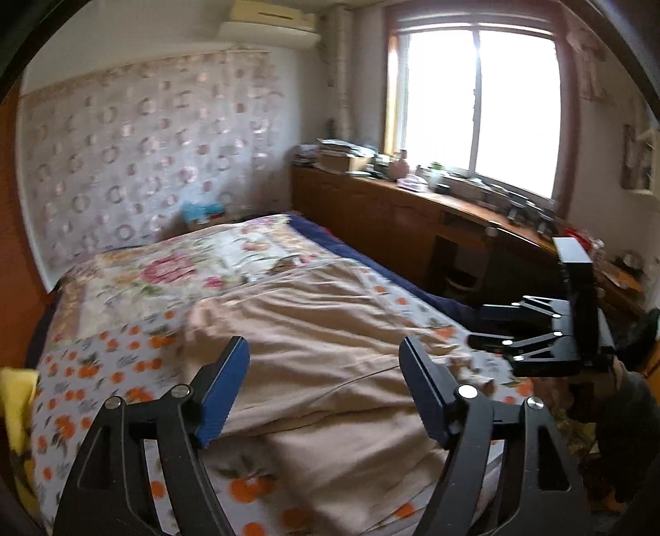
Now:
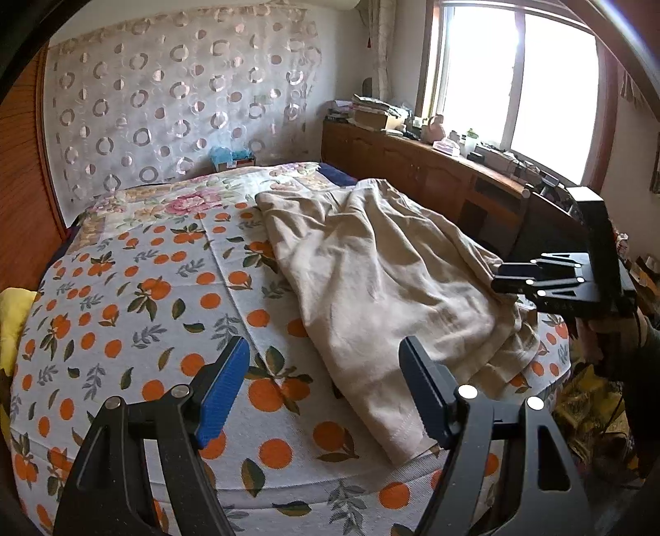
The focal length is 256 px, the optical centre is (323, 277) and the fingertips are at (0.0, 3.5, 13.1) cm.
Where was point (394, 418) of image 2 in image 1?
[338, 508]
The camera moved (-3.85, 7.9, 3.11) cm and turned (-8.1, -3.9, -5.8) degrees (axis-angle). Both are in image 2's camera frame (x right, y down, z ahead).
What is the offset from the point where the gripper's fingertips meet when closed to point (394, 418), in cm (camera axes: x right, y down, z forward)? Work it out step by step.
Same point in image 1: (338, 508)
Lens distortion: too large to triangulate
Depth by eye ~ 13.9 cm
Right of the camera ~ 4.5 cm
Down from the camera ~ 8.9 cm
Offset = (right, down, depth) - fingertips = (4.5, 8.9, 13.9) - (0.0, 3.5, 13.1) = (4.5, 5.4, 0.8) cm
Between the fingers? no
